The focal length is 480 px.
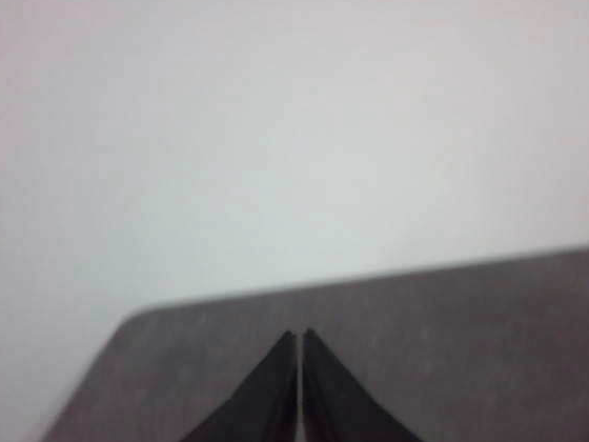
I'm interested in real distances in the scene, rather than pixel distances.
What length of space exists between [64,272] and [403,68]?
59.4 cm

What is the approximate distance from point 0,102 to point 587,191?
2.900 feet

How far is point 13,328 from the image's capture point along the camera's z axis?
0.766 meters

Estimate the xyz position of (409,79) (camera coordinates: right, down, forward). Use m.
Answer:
(0.166, -0.204, 0.693)

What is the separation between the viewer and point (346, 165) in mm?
724

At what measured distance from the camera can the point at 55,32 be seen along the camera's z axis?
0.652 m

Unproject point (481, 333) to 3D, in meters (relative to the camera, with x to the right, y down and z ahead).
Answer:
(0.232, 0.140, 0.592)

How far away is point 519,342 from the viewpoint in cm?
56.1

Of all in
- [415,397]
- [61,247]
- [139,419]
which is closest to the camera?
[415,397]

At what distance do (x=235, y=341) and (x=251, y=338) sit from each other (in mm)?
23

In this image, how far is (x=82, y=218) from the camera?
724 millimetres

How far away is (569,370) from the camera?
0.500 m

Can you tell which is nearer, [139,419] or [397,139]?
[139,419]

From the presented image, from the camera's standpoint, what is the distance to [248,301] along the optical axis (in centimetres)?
76.7

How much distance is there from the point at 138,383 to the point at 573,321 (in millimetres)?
543

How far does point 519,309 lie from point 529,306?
0.057 feet

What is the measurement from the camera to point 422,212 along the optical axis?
754 millimetres

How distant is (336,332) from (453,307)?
168 mm

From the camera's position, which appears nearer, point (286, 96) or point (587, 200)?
point (286, 96)

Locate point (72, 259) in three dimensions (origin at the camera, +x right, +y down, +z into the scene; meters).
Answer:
(-0.342, 0.059, 0.741)

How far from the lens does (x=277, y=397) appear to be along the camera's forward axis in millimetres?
88

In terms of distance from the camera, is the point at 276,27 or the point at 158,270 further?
the point at 158,270

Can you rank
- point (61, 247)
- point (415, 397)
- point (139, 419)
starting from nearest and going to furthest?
point (415, 397) < point (139, 419) < point (61, 247)
